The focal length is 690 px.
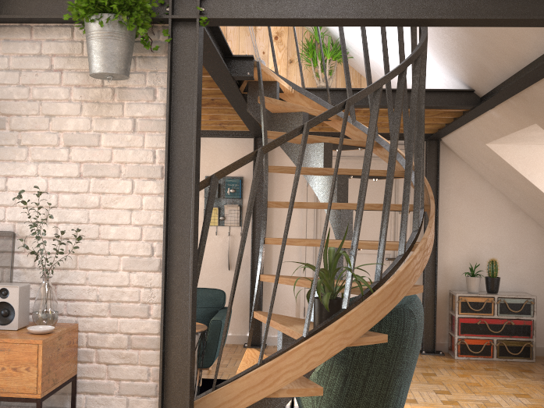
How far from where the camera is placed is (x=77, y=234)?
3.18 metres

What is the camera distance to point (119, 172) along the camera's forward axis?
318 cm

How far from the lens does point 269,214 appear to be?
788 cm

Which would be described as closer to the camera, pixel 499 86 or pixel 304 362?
pixel 304 362

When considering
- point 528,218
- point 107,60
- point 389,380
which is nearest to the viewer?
point 107,60

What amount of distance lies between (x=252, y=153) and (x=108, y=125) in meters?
0.68

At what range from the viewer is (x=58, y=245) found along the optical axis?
3187 mm

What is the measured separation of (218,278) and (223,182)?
1.10m

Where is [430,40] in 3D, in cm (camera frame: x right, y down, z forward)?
(118, -122, 519)

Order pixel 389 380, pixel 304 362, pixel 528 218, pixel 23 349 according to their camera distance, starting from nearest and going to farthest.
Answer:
1. pixel 23 349
2. pixel 304 362
3. pixel 389 380
4. pixel 528 218

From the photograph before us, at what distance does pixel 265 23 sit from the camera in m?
3.13

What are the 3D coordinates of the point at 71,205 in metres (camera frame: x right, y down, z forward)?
(-0.93, 0.01, 3.19)

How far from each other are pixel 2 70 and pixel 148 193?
2.97 ft

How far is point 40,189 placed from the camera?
3197 millimetres

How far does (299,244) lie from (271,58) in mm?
4124

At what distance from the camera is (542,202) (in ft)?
22.3

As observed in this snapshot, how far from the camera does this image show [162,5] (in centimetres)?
314

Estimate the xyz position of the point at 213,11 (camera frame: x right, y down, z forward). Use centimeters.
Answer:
(-27, -87, 313)

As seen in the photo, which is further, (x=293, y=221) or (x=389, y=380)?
(x=293, y=221)

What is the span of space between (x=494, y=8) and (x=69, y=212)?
6.95 ft

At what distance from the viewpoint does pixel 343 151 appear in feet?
25.6

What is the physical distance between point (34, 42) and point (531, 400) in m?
4.77

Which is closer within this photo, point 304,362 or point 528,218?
point 304,362
